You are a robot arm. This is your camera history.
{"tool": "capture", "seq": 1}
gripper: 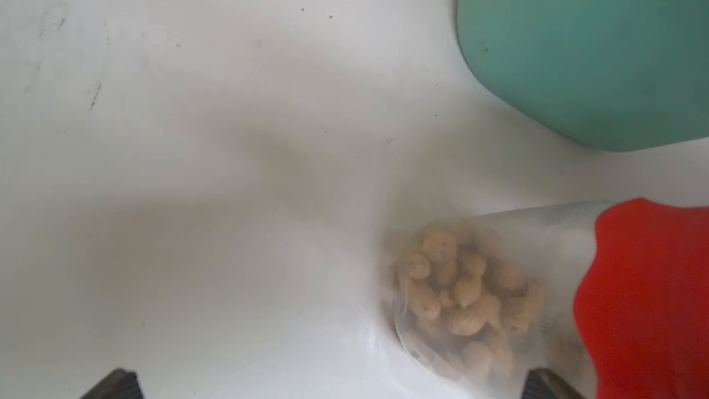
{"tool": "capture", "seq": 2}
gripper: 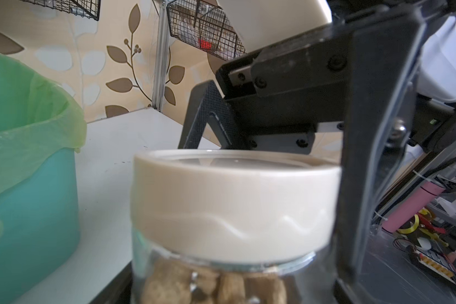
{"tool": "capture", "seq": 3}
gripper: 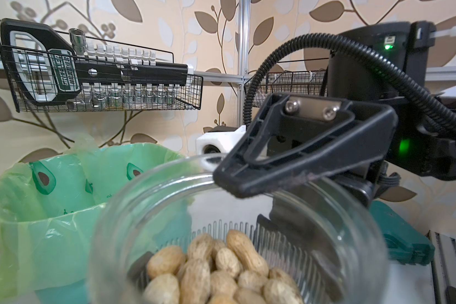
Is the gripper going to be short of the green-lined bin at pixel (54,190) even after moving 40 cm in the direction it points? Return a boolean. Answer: false
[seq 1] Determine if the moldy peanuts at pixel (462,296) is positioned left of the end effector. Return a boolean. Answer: false
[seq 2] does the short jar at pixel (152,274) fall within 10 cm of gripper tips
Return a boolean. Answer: true
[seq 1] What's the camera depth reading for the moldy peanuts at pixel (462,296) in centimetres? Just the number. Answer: 14.7
